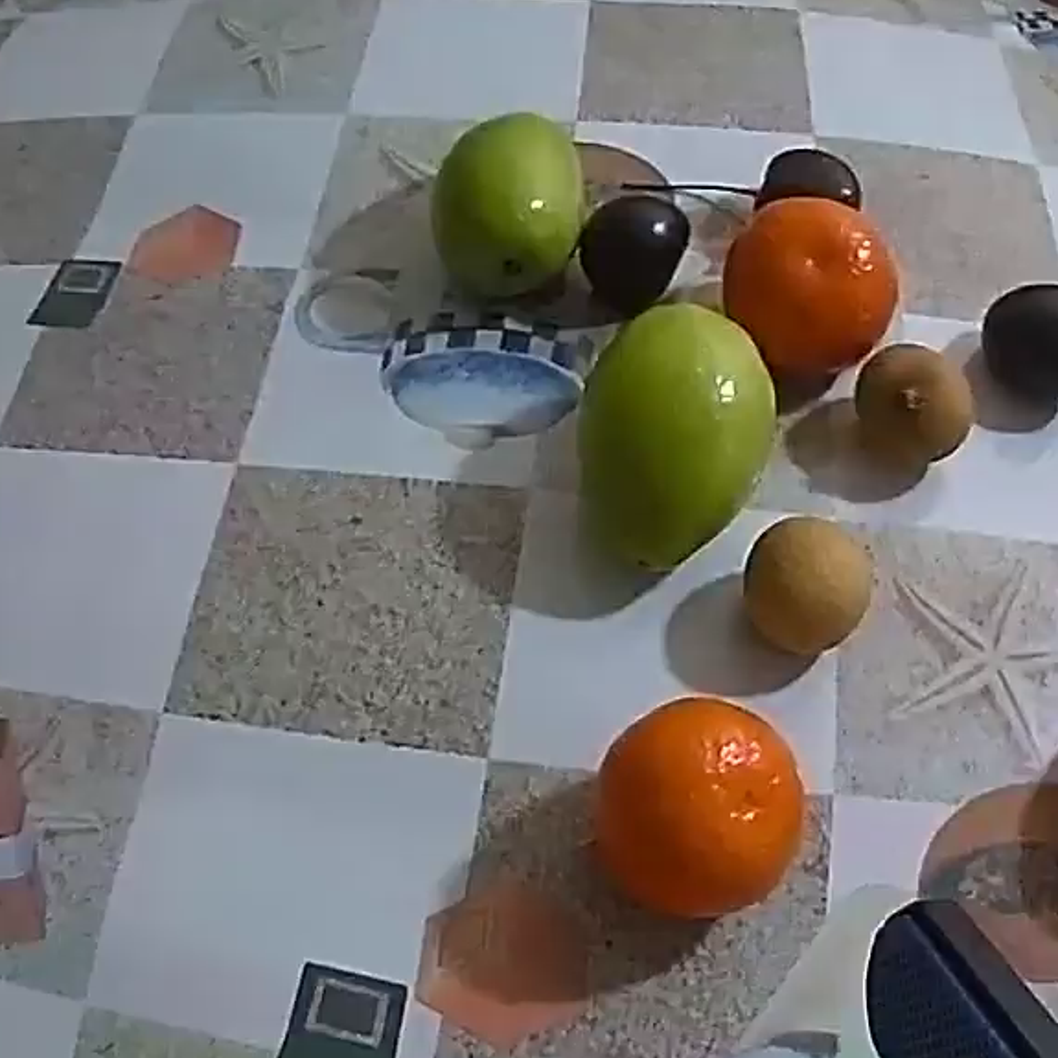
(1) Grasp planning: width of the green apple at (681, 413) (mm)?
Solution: 39 millimetres
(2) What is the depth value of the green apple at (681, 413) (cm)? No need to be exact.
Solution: 21 centimetres
